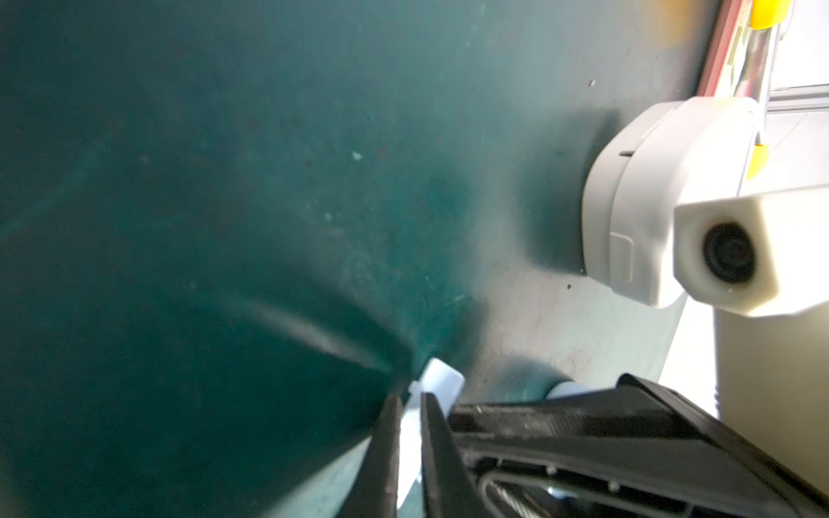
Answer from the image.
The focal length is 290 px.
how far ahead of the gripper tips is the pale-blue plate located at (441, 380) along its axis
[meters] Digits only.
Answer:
0.006
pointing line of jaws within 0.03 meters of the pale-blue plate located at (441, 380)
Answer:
Yes.
